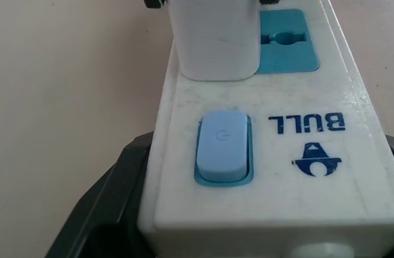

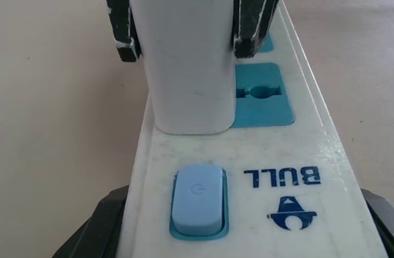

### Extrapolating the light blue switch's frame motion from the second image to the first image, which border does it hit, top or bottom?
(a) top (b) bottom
(a) top

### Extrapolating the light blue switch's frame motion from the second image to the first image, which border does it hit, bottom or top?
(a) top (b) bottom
(a) top

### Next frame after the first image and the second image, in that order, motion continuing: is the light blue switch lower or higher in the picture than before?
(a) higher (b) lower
(b) lower

